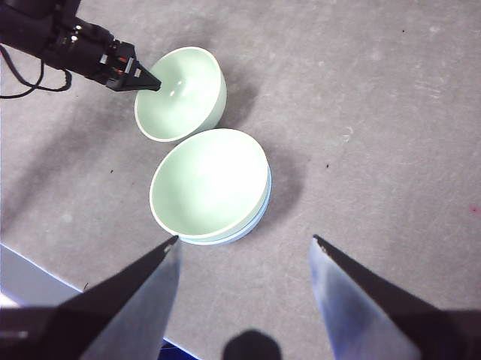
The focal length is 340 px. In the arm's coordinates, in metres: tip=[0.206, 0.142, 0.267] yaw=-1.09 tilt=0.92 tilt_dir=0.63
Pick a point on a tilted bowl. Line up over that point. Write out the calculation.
Tilted bowl: pixel (184, 90)
Going straight down, the gripper lands at: (293, 338)
Error right in the picture ≈ -0.138 m
Error up in the picture ≈ 0.332 m
Picture right, in the arm's axes = (cos(yaw), sin(yaw)) = (cos(-1.09), sin(-1.09)) = (0.462, -0.887)
Picture up, in the arm's axes = (-sin(yaw), cos(yaw)) = (0.887, 0.462)
Move = error right * picture right + error up * picture up = -0.138 * (0.462, -0.887) + 0.332 * (0.887, 0.462) = (0.231, 0.276) m
Target = tip + move = (0.206, 0.142) + (0.231, 0.276) = (0.437, 0.418) m
Distance to move = sqrt(0.231^2 + 0.276^2) = 0.360 m
Lined up before moving (within 0.02 m)? 0.360 >= 0.02, so no
